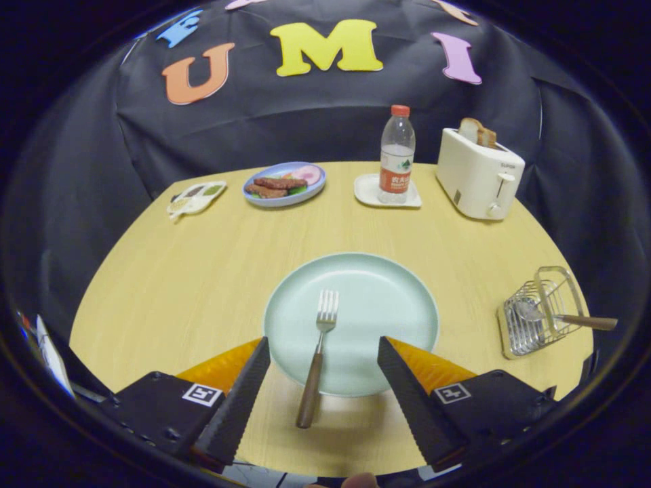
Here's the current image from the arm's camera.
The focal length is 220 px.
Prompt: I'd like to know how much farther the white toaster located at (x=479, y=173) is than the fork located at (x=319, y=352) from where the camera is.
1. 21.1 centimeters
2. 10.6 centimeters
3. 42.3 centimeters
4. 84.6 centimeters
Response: 2. 10.6 centimeters

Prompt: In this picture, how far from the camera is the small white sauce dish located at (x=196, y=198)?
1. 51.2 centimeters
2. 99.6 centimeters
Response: 1. 51.2 centimeters

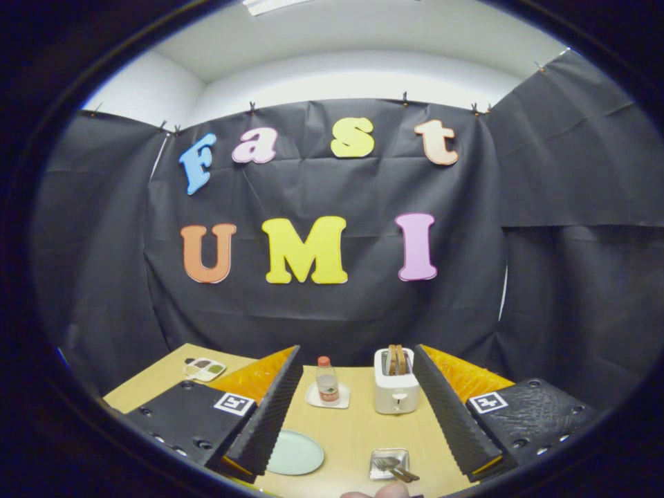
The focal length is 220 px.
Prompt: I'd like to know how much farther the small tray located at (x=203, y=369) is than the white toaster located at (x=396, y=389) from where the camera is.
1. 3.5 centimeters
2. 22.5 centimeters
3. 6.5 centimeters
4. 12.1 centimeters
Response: 2. 22.5 centimeters

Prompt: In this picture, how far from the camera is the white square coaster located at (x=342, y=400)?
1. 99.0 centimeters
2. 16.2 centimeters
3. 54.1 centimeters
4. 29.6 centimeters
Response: 3. 54.1 centimeters

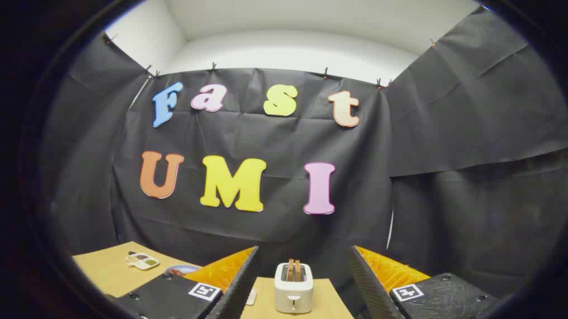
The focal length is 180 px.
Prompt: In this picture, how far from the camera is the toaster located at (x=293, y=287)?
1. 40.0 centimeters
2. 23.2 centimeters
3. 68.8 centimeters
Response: 1. 40.0 centimeters

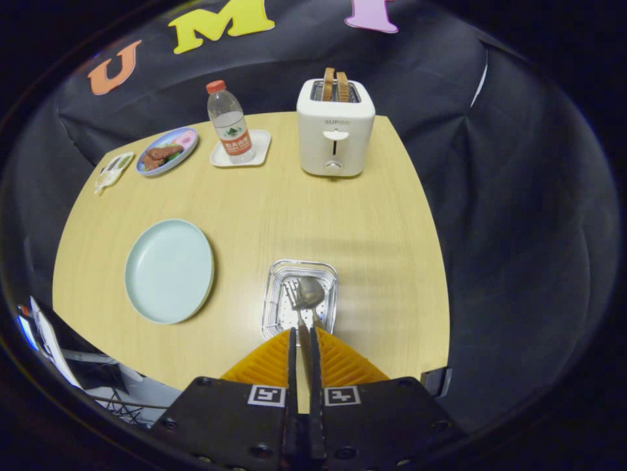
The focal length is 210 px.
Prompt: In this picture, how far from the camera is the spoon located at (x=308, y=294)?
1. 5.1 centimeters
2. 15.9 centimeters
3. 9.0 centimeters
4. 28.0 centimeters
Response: 4. 28.0 centimeters

